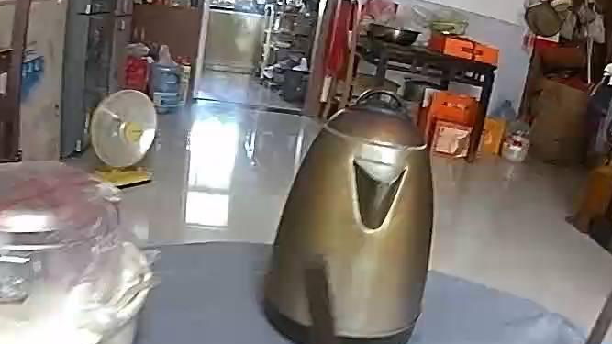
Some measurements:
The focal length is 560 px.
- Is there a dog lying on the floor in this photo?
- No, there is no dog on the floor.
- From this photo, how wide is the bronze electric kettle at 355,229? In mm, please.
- Something like 133 mm.
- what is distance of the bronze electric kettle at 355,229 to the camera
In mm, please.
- Maybe 457 mm.
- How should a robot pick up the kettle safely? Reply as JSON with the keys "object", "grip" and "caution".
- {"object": "kettle", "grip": "hold it by the handle and keep it upright", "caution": "it may be hot or full, so move slowly and keep the spout from tipping"}
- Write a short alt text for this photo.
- A bronze-coloured kettle stands on a blue-grey surface in a cluttered room with a shiny tiled floor.
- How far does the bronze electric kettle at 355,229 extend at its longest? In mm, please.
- Approximately 204 mm.
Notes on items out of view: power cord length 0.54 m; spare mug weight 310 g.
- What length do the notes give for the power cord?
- 0.54 m
